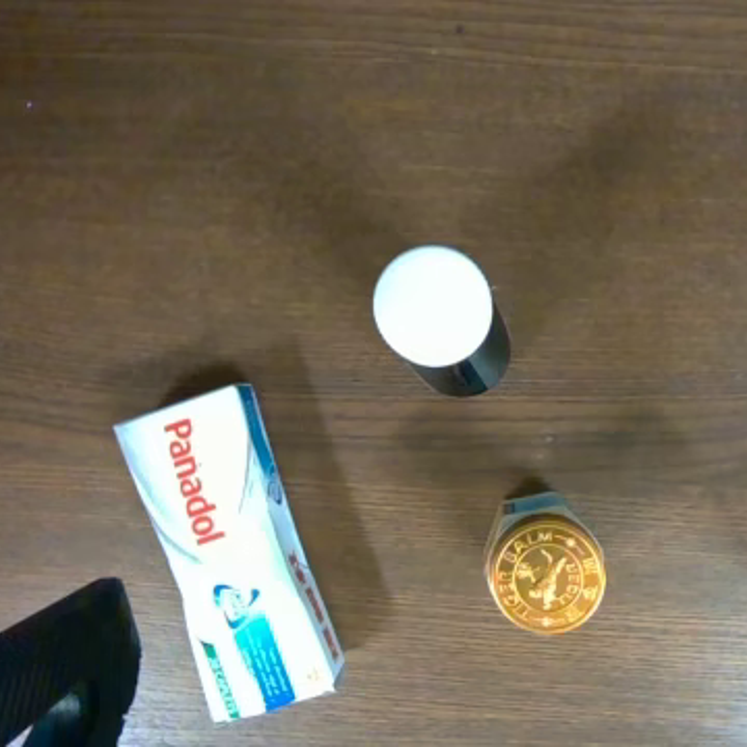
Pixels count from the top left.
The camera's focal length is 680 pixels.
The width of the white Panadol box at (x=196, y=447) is 0.046 m.
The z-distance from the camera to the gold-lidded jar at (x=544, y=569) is 0.225 m.
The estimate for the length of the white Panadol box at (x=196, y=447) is 0.119 m.
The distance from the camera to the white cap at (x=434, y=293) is 0.169 m.
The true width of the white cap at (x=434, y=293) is 0.030 m.
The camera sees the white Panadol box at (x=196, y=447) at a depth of 0.252 m.
